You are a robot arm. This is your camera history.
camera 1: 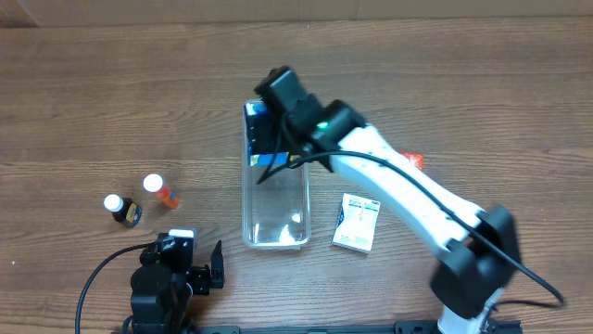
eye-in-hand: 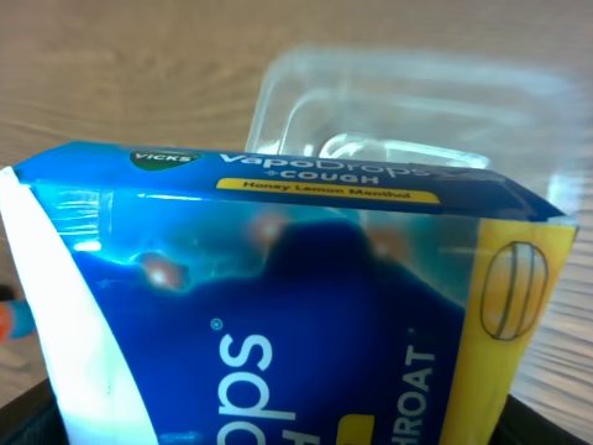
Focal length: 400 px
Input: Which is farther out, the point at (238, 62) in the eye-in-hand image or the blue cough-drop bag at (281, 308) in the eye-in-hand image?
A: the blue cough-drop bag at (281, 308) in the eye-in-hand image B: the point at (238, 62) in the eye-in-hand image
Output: B
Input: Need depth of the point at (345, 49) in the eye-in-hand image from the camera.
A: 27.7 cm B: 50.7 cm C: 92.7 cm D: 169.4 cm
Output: A
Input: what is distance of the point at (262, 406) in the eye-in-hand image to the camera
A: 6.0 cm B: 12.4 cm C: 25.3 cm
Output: A
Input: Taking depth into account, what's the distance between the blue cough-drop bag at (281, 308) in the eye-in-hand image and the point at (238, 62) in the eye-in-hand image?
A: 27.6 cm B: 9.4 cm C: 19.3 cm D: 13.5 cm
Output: A
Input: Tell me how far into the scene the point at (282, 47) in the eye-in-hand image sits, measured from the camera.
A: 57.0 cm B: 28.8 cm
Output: B
